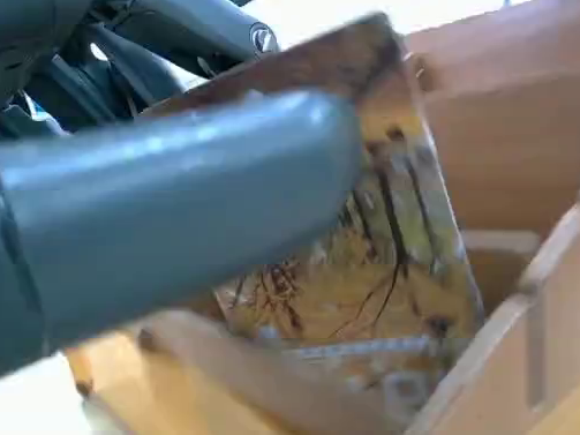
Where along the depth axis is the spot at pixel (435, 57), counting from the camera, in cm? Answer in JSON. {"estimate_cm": 22.0}
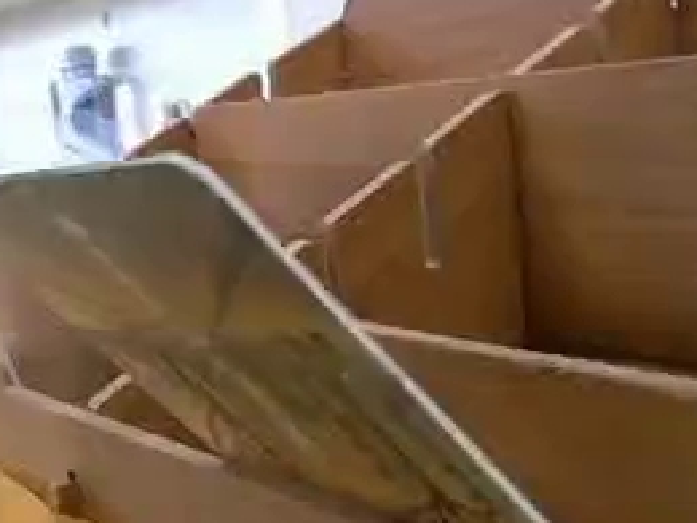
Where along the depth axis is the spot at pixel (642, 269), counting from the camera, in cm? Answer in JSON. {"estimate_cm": 20.2}
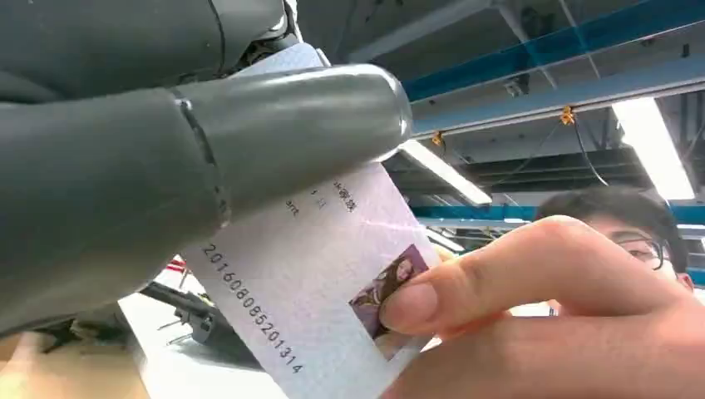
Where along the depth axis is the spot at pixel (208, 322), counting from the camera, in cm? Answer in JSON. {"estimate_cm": 43.3}
